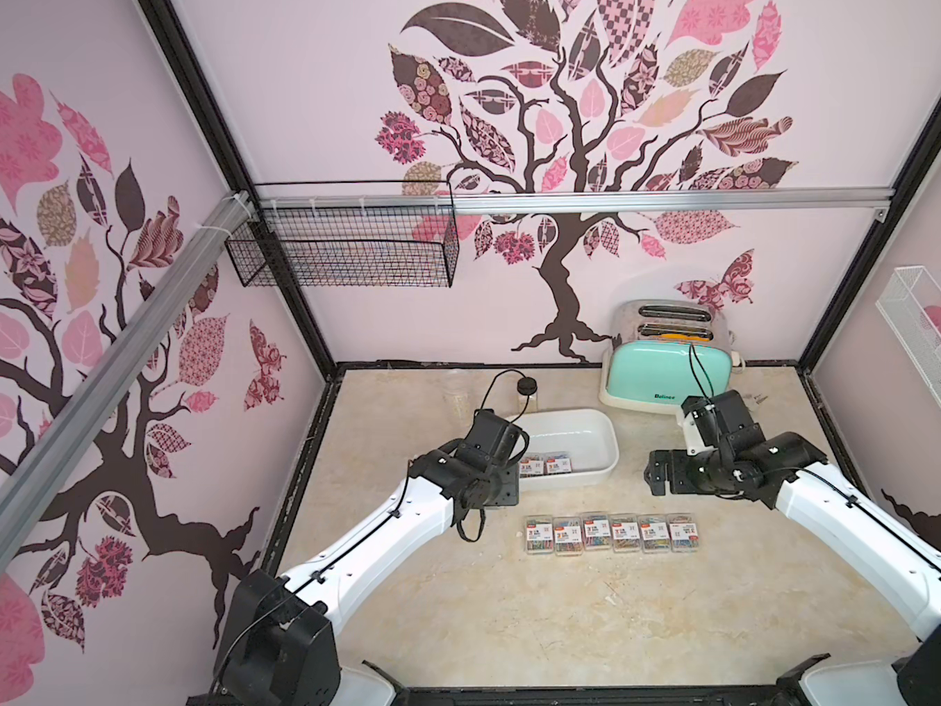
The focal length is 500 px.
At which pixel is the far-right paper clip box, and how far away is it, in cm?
(596, 528), 93.3 cm
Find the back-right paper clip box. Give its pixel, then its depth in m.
(626, 528), 0.934 m
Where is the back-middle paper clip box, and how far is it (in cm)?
(655, 529), 93.1 cm
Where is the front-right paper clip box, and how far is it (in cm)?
(685, 538), 92.3 cm
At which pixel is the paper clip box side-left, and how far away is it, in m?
(566, 534), 0.929 m
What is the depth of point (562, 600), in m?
0.879
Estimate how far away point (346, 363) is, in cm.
127.7
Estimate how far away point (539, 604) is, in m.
0.878
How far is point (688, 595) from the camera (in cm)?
88.0
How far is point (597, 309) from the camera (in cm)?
116.5
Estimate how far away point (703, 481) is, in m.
0.700
